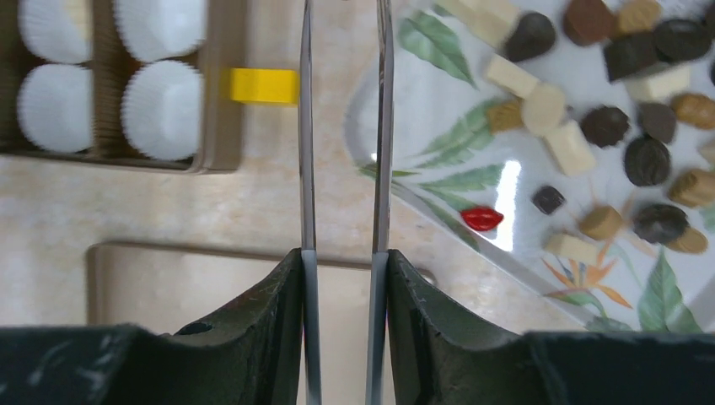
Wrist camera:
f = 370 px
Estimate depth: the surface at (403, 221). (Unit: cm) 30 centimetres from the camera.
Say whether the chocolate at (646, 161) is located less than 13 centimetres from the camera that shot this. nope
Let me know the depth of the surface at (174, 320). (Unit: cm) Roughly 34 centimetres.
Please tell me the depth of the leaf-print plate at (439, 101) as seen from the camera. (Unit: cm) I'd estimate 28 centimetres.
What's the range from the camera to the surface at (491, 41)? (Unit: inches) That's 10 inches.
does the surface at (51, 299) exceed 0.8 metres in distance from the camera nope
